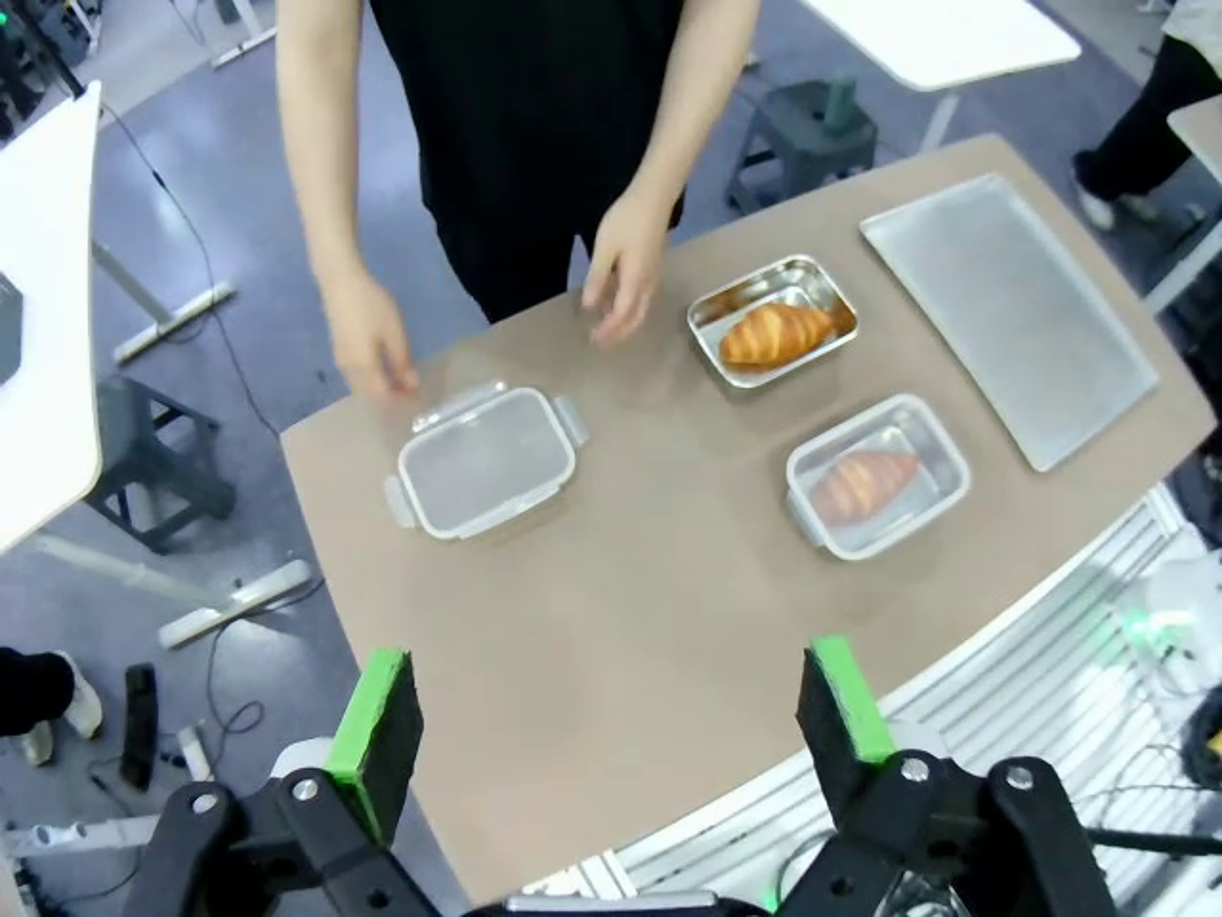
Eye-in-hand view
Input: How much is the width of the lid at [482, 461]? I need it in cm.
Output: 21.6 cm.
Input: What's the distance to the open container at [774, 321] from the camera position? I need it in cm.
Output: 76.7 cm.
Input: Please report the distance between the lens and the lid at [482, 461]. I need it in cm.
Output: 76.7 cm.
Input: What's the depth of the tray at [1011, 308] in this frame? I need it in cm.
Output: 82.3 cm.
